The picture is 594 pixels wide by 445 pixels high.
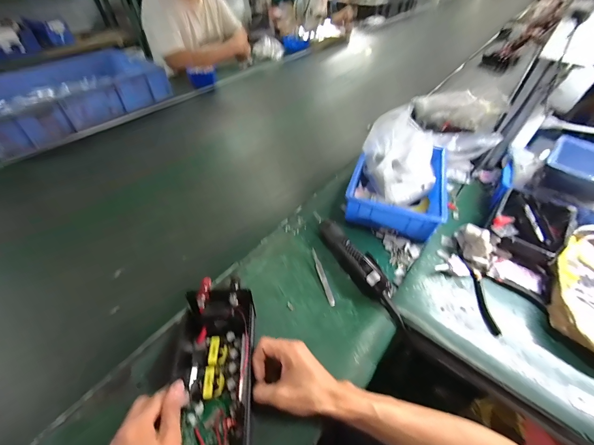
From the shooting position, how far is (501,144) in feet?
2.212

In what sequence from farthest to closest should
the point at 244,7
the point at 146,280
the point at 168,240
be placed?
the point at 244,7
the point at 168,240
the point at 146,280

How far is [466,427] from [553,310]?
0.880 feet

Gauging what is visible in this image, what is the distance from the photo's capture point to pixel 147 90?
1003 mm

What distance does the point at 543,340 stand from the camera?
1.373 ft

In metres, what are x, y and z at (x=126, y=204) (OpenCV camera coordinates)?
(-0.672, -0.069, 1.029)

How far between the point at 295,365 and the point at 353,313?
155 millimetres

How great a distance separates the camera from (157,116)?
1092 mm

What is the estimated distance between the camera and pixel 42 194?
0.825 metres

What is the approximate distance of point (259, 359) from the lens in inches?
14.04

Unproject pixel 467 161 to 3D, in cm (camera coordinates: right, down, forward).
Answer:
(46.9, -16.9, 71.7)

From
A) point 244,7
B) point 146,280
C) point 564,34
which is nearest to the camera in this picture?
point 564,34

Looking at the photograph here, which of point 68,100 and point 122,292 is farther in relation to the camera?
point 122,292

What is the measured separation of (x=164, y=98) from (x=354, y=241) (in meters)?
0.991

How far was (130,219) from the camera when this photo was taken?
3.399ft

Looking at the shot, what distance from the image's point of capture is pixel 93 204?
3.078ft

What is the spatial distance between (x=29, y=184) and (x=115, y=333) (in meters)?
0.541

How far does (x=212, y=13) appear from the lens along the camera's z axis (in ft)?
4.468

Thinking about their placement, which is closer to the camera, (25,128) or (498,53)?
(25,128)

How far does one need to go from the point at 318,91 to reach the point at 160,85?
1.151m

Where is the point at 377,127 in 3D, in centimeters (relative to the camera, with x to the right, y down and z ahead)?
(19.8, -23.4, 64.3)

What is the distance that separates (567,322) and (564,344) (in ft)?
0.129

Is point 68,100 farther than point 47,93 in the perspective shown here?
No
